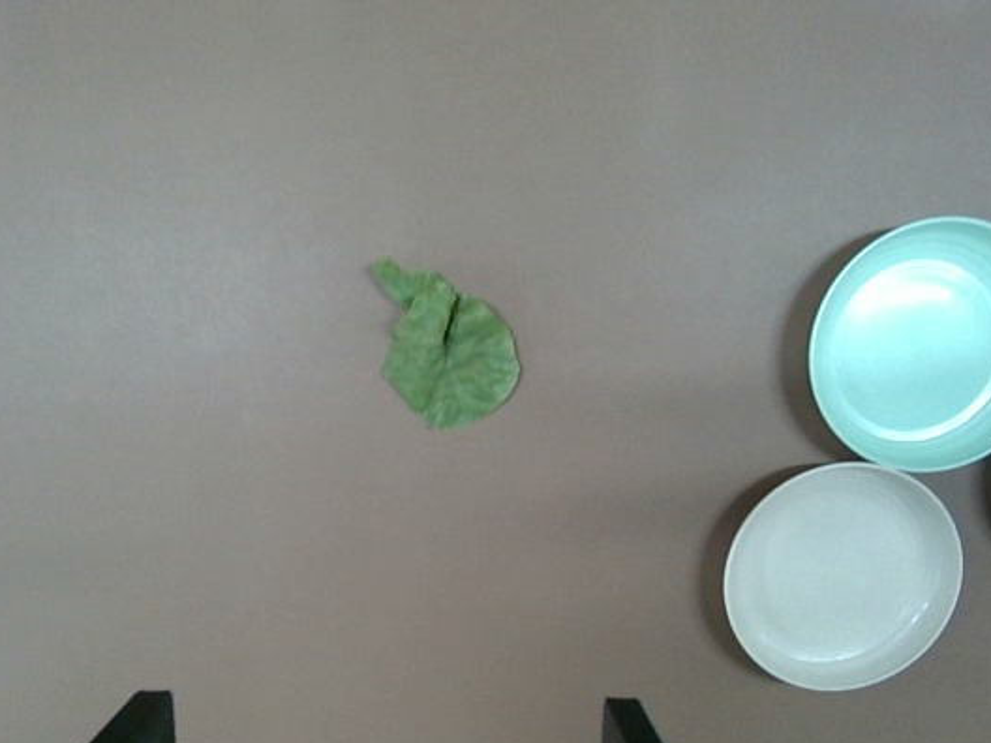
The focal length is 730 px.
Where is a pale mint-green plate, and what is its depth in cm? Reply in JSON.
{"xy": [920, 342], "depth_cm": 58.7}
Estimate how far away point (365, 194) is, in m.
0.573
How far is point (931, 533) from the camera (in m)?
0.601
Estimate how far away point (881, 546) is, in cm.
61.3
